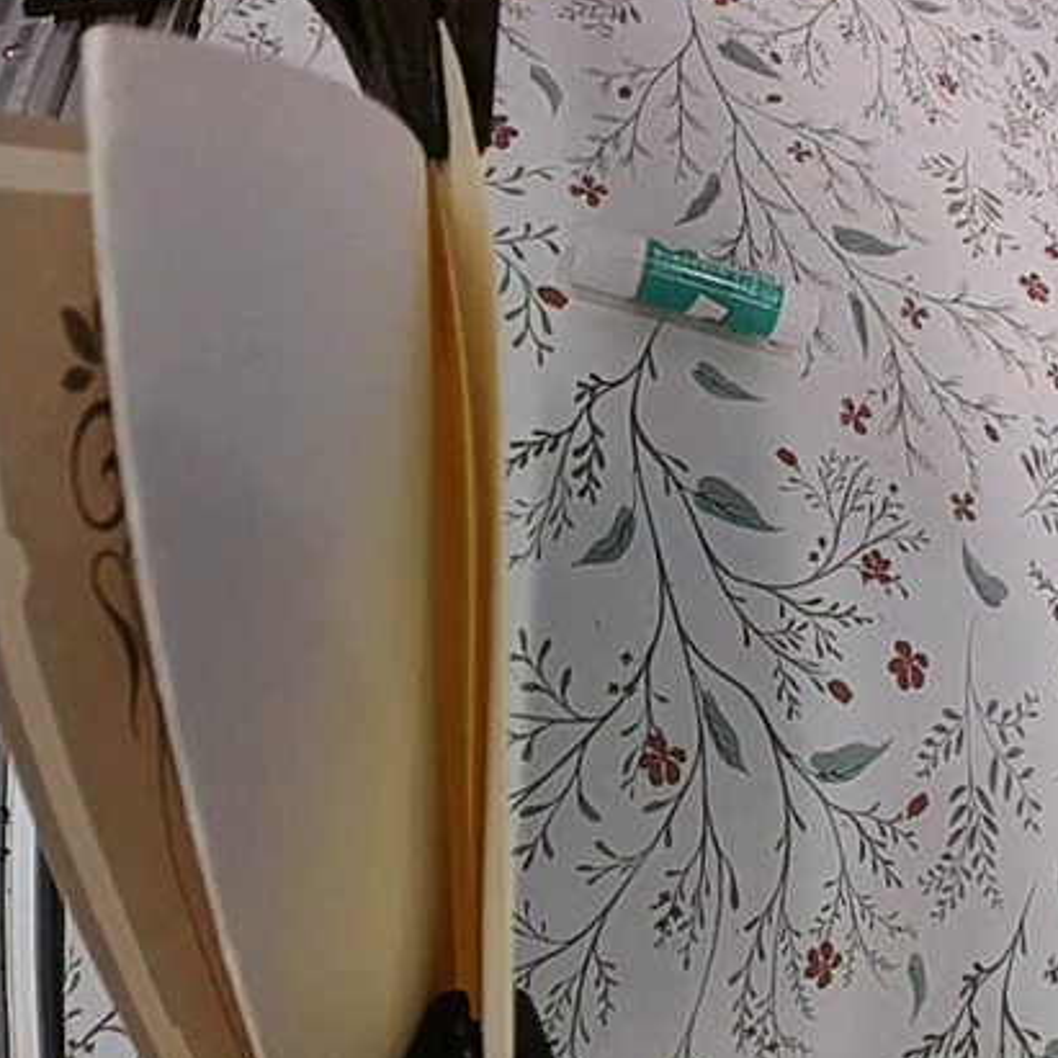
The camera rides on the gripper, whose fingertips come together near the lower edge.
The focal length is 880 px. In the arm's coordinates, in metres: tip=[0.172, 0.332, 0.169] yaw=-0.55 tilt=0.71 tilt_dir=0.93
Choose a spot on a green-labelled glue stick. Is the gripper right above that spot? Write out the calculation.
Green-labelled glue stick: pixel (642, 271)
Going straight down, the gripper lands at: (440, 896)
Offset right in the image ~ 0.071 m
Offset up in the image ~ 0.200 m
Image right, in the arm's axes = (cos(yaw), sin(yaw)) = (cos(-0.55), sin(-0.55)) = (0.853, -0.523)
Image up, in the arm's axes = (-sin(yaw), cos(yaw)) = (0.523, 0.853)
Move = offset right * image right + offset up * image up = 0.071 * (0.853, -0.523) + 0.200 * (0.523, 0.853) = (0.165, 0.133) m
Goal = tip + move = (0.172, 0.332) + (0.165, 0.133) = (0.337, 0.465) m
Distance to move = sqrt(0.165**2 + 0.133**2) = 0.212 m
Lined up (within 0.02 m)? 0.212 >= 0.02, so no
